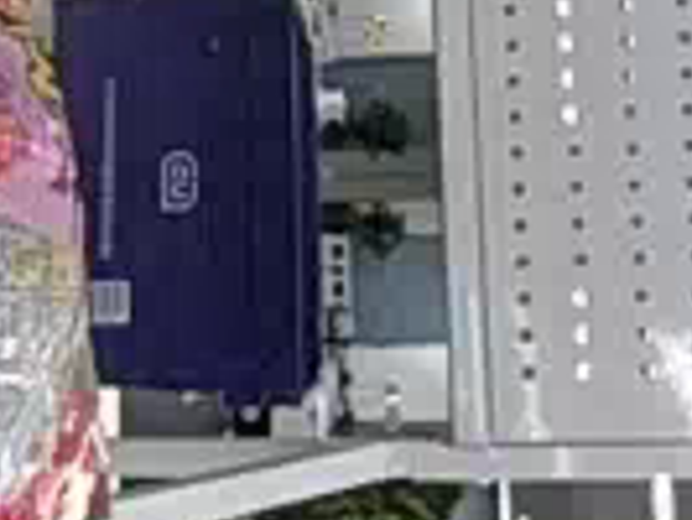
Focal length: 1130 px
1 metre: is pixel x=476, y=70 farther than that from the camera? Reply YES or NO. NO.
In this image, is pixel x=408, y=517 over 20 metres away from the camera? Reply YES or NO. NO.
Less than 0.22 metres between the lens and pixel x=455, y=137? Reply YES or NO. NO.
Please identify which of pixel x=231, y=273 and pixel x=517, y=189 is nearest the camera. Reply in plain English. Pixel x=231, y=273 and pixel x=517, y=189 differ in depth, and the closer of them is pixel x=517, y=189.
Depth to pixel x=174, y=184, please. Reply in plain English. Measured from the camera, pixel x=174, y=184 is 1.37 metres away.
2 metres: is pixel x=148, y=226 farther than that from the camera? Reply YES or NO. NO.
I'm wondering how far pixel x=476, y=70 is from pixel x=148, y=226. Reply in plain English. The distance separating pixel x=148, y=226 and pixel x=476, y=70 is roughly 0.91 metres.
